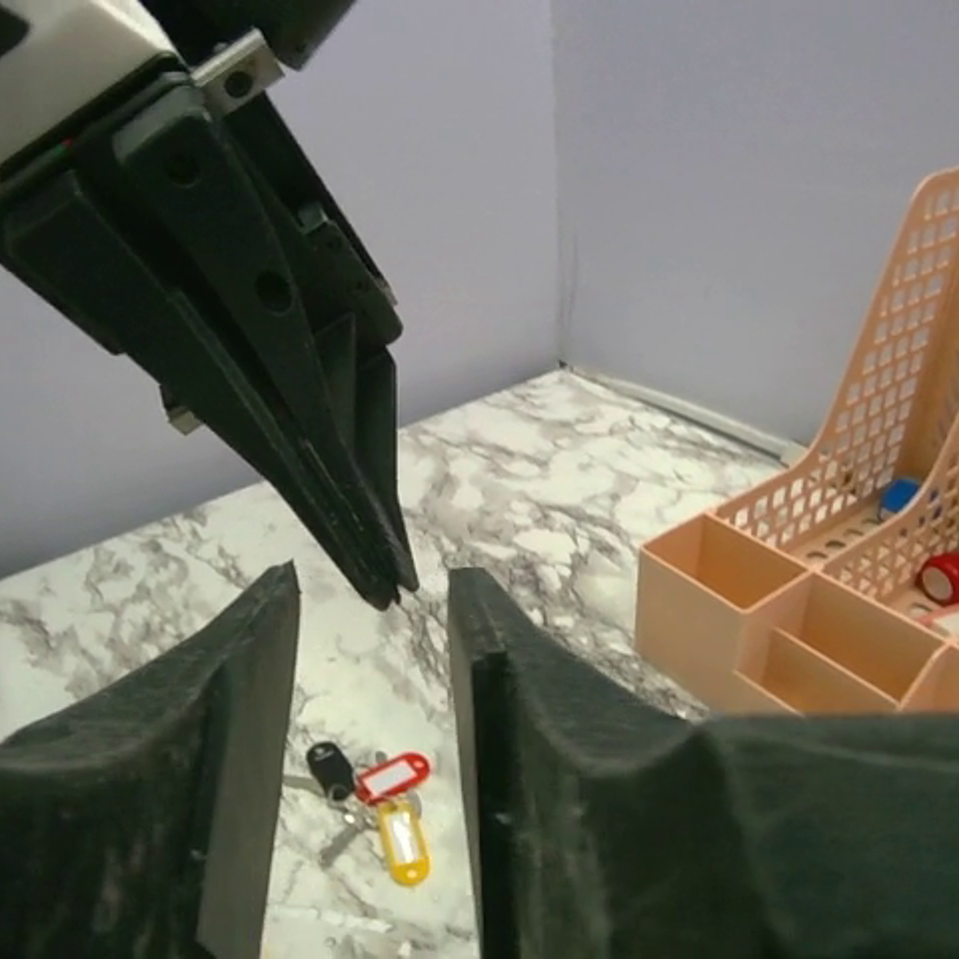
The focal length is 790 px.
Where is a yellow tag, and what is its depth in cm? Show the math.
Pixel: (398, 824)
Edge pixels: (392, 797), (413, 885)
Size in pixels = √((413 - 392)² + (885 - 797)²) = 90 px
Real size ≈ 4.9 cm
Depth = focal length · real size / size in pixels = 790 · 4.9 / 90 = 43.0 cm
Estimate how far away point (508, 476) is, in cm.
76.1
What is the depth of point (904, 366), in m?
0.591
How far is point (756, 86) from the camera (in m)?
0.662
